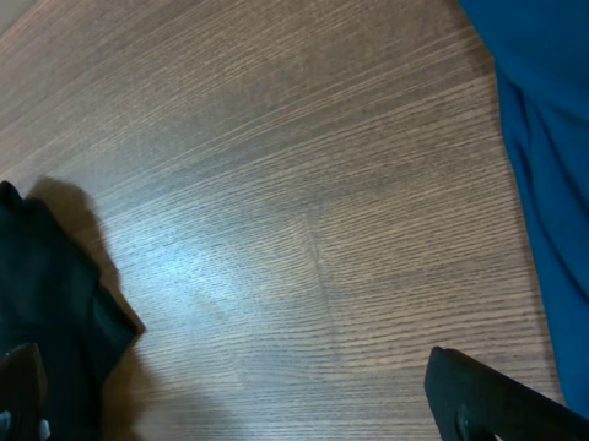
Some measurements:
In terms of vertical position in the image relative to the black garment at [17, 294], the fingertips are further down.
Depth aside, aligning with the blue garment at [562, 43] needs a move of 14.0 cm to the right and 7.0 cm up.
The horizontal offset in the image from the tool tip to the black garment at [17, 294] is 18.9 cm to the left.
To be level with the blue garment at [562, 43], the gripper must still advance 11.9 cm.
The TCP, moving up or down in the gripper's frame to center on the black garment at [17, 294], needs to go 12.2 cm down.
